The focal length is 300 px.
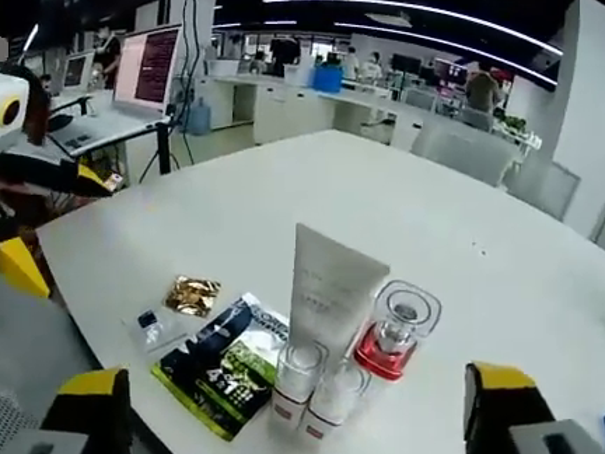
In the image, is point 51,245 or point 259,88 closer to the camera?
point 51,245

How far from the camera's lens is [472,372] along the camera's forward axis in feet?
0.295

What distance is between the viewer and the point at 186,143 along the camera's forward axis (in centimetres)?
307.5

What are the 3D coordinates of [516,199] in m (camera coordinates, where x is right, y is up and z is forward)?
(0.792, 0.110, 0.885)

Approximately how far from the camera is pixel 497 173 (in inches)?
38.64

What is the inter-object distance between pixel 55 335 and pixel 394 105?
121.84 inches

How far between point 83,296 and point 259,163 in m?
0.568

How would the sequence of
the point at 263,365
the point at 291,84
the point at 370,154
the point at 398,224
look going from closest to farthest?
the point at 263,365
the point at 398,224
the point at 370,154
the point at 291,84

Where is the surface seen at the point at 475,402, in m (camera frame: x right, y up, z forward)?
(0.059, -0.059, 0.074)

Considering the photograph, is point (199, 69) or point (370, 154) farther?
point (199, 69)

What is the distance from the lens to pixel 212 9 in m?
3.611

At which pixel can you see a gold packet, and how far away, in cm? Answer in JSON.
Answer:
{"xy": [191, 294], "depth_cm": 35.4}

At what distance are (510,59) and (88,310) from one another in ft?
20.778

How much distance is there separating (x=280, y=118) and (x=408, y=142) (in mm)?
1337

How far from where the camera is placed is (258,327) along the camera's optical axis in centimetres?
32.3

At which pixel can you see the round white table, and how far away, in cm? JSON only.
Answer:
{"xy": [510, 310], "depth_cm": 38.8}

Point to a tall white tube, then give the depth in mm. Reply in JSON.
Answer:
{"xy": [325, 296], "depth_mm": 174}

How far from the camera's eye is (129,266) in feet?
1.240

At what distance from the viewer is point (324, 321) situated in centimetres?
18.0

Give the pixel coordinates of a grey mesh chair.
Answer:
(6, 380)

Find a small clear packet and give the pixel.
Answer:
(154, 321)

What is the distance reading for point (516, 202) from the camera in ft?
2.803
